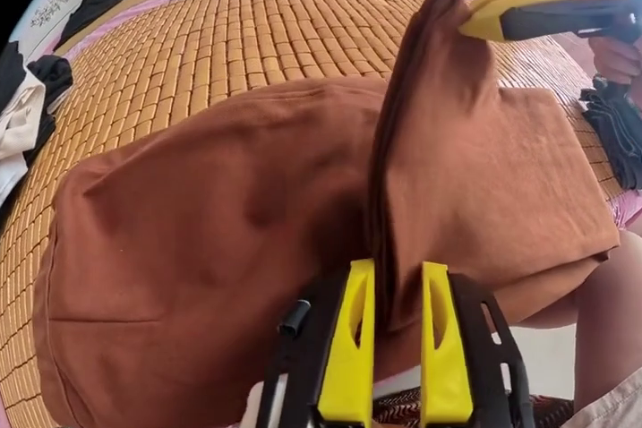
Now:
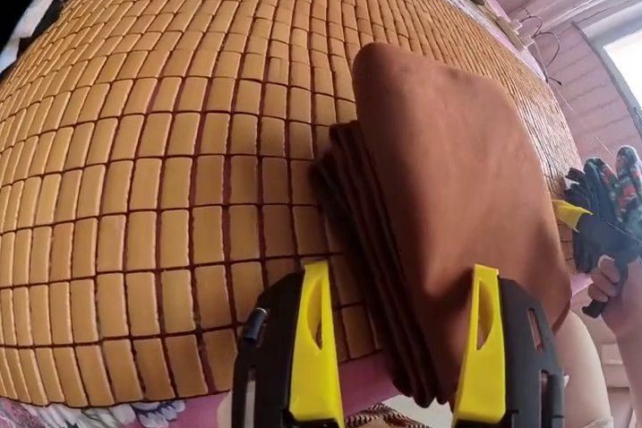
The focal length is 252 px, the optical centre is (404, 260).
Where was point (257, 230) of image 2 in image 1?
moved
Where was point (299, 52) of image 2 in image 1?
[274, 75]
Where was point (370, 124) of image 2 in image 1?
moved
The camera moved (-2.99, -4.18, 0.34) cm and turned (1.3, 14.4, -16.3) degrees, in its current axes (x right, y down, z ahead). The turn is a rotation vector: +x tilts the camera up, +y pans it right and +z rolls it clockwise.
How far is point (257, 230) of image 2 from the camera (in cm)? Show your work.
Match in image 1: it moved, so can't triangulate
Depth ≈ 14.6 cm
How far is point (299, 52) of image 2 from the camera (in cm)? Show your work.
Match in image 1: (274, 75)
Lens distortion: too large to triangulate
Depth ≈ 19.0 cm
